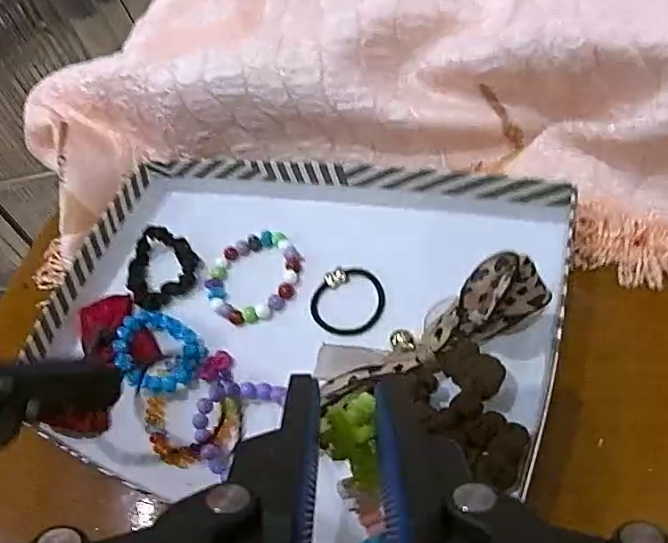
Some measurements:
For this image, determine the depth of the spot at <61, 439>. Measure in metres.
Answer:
Depth: 0.324 metres.
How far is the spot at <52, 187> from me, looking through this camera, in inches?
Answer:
Approximately 42.9 inches.
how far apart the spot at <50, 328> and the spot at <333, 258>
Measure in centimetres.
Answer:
Somewhere around 21.1 centimetres.
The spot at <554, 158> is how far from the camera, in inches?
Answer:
Roughly 12.7 inches.
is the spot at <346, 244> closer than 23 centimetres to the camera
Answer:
No
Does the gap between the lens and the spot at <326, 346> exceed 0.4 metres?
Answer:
No
